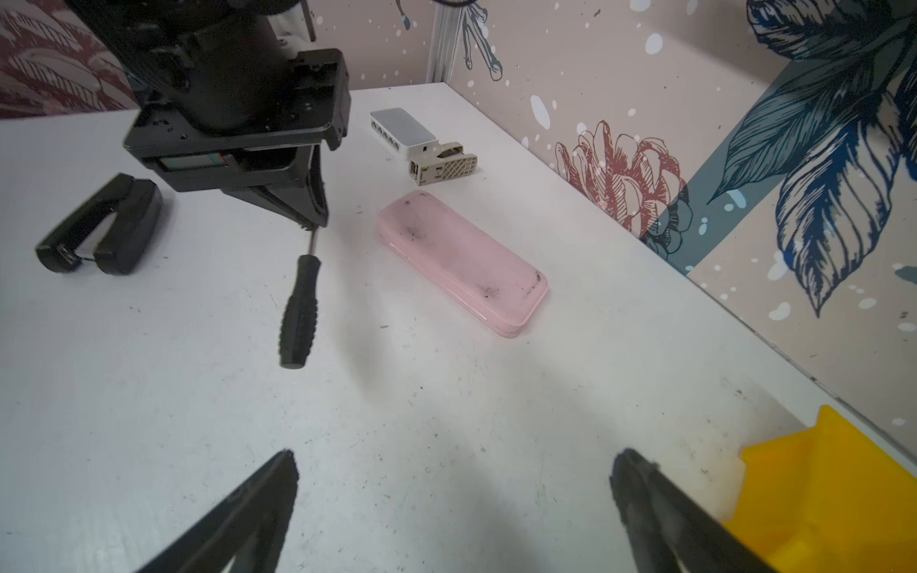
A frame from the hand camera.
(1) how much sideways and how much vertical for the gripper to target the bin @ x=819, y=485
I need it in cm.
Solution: right: 26.2 cm and down: 13.9 cm
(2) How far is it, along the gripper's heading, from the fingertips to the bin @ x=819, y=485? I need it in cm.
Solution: 8.0 cm
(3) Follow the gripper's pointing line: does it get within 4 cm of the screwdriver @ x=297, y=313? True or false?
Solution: false
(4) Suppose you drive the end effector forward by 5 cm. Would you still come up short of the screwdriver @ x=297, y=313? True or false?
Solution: true
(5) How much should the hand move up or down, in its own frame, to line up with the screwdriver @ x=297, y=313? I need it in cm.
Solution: down: 2.2 cm
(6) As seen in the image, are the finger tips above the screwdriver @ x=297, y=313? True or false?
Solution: false
